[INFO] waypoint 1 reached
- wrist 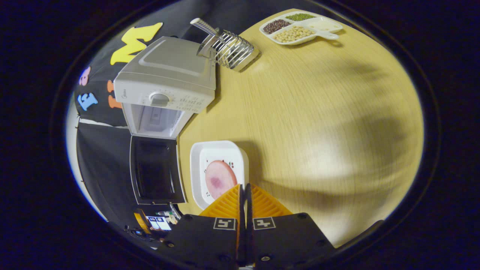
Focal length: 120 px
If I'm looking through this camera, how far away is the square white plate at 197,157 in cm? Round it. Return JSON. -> {"result_cm": 25}
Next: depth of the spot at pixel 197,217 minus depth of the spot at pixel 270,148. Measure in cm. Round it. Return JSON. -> {"result_cm": -9}
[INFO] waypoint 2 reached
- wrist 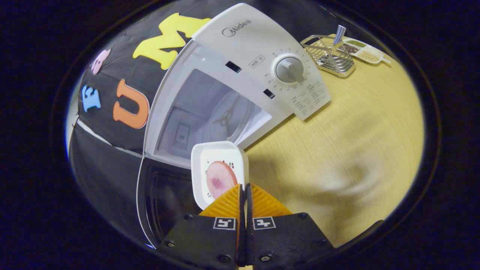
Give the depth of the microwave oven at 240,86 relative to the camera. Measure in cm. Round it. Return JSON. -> {"result_cm": 16}
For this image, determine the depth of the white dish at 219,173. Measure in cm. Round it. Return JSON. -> {"result_cm": 18}
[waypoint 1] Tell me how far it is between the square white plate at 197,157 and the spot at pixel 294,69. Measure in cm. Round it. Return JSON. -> {"result_cm": 26}
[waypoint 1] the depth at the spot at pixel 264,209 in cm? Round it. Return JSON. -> {"result_cm": 9}
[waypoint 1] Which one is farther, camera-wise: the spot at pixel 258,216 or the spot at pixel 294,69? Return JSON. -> {"result": "spot at pixel 294,69"}
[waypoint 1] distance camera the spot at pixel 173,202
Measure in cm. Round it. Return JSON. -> {"result_cm": 39}
